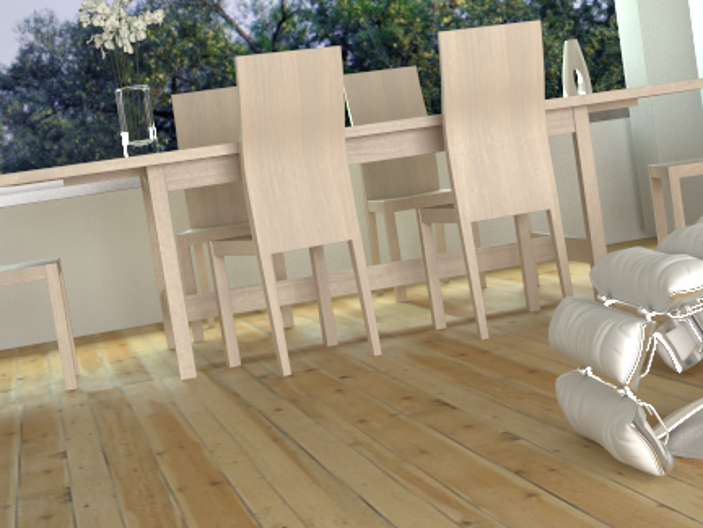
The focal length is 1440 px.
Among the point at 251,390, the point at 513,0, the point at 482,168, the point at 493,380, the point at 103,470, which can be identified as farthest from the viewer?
the point at 513,0

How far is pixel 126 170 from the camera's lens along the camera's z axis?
505cm

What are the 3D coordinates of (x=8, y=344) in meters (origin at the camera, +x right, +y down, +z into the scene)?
(-1.54, 0.36, 6.81)

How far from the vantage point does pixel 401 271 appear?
18.1 feet

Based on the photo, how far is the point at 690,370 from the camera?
3.64m

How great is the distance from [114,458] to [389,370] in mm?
1003

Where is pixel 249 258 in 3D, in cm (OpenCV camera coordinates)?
(-48, -3, 702)

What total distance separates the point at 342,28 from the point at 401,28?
0.31 metres

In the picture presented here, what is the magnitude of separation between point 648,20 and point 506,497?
4.70 m

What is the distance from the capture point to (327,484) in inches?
120

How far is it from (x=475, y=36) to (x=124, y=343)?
7.80 feet

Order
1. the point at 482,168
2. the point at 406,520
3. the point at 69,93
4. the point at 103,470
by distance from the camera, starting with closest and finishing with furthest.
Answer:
the point at 406,520, the point at 103,470, the point at 482,168, the point at 69,93

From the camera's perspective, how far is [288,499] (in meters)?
2.98

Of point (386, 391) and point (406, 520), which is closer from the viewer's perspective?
point (406, 520)

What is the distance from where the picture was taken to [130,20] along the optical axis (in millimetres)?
5404

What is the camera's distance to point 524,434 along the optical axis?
10.6 ft

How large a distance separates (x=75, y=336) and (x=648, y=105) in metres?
2.95

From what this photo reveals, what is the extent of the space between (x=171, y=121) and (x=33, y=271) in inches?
93.8

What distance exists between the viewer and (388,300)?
6363mm

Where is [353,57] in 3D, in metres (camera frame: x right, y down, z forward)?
(0.02, -1.07, 7.52)

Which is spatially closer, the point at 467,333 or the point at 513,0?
the point at 467,333

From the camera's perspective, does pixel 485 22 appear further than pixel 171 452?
Yes

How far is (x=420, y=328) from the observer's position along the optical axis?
208 inches
